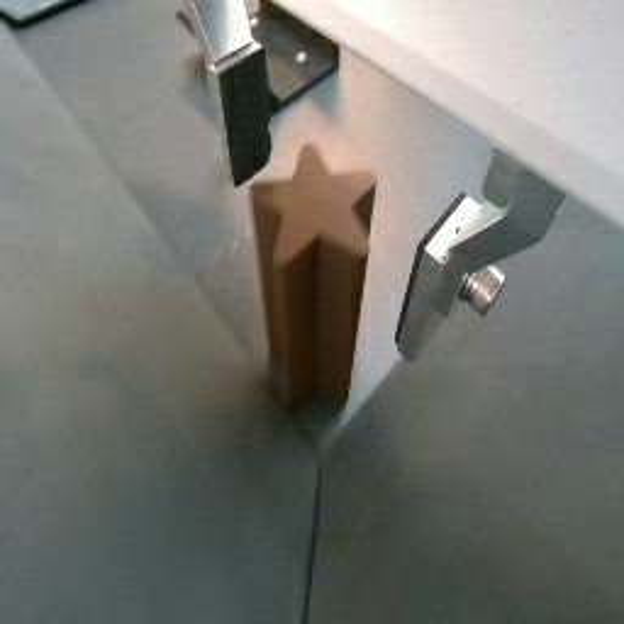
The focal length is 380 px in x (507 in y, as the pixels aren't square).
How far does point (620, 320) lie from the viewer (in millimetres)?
144

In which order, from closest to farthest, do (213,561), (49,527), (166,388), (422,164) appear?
(49,527), (213,561), (166,388), (422,164)

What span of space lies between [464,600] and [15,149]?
29.5cm

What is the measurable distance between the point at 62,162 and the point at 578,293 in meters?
0.31

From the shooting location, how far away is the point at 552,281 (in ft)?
0.62

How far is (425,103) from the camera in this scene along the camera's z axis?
1.158 ft

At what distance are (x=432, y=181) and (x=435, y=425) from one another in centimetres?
18.9

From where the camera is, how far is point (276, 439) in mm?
190

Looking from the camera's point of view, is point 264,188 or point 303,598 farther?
point 264,188

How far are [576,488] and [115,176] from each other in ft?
1.04

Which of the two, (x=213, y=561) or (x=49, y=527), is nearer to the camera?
(x=49, y=527)

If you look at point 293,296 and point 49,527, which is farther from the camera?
point 293,296

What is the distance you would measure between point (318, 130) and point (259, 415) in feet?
0.72

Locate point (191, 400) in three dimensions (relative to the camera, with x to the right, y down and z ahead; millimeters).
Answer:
(-52, 30, 173)

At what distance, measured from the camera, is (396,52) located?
77mm

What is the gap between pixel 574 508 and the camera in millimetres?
104

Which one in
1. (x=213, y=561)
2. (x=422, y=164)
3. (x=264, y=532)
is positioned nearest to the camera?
(x=213, y=561)

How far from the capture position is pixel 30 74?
349 millimetres

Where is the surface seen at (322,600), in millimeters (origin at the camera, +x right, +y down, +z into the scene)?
(6, 76, 132)

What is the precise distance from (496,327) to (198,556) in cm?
15.6

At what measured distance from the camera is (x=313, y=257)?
0.489ft

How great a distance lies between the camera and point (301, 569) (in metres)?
0.14

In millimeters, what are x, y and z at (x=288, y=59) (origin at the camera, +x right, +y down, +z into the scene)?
(-16, -188, 376)
